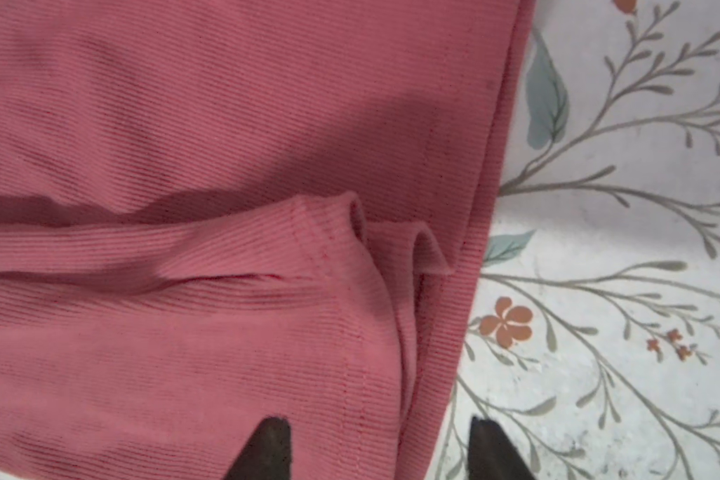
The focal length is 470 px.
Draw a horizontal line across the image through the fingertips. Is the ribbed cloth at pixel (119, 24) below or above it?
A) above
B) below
A

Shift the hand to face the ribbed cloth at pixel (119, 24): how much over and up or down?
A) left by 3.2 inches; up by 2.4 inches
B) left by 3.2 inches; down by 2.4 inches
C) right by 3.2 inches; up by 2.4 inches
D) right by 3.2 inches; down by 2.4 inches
A

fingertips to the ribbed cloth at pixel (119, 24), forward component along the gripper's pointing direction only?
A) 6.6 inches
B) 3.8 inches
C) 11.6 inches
B

